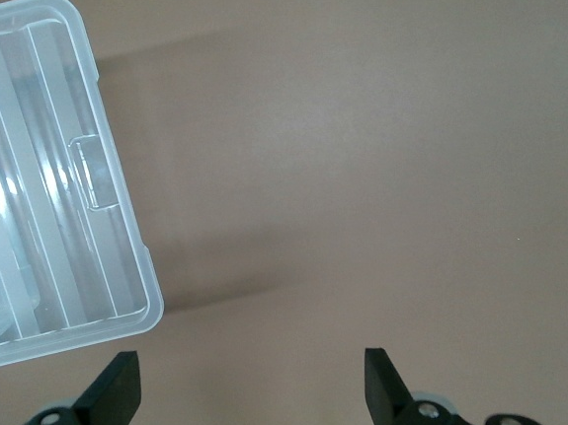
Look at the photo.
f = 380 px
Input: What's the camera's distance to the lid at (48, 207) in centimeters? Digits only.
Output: 60.2
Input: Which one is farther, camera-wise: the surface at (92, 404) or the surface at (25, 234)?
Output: surface at (25, 234)
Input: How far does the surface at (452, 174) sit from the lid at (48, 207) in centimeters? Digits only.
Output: 65.1
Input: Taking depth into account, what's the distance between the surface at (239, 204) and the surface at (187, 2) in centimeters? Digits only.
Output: 32.1
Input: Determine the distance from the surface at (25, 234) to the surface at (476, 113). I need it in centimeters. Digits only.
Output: 75.3
